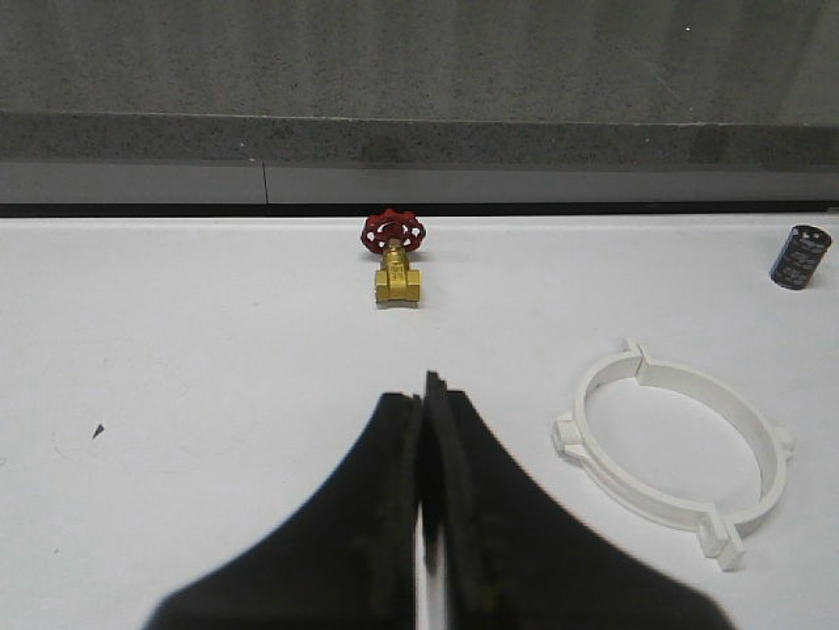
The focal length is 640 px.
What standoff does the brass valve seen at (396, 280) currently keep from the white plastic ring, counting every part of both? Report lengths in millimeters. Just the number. 134
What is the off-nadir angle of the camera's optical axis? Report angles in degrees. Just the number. 48
